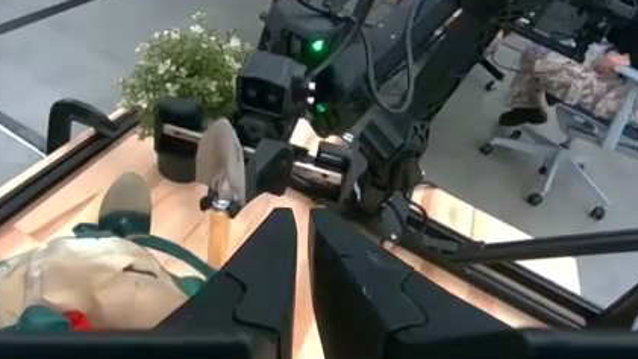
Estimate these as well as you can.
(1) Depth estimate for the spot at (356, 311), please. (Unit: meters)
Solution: approx. 0.073 meters
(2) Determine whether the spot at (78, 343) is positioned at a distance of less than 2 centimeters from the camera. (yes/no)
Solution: no
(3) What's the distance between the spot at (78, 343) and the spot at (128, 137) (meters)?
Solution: approx. 0.759 meters
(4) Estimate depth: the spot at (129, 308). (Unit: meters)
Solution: approx. 0.440 meters
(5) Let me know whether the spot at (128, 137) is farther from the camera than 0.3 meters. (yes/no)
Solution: yes
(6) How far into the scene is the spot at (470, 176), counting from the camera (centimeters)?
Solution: approx. 274.5 centimeters
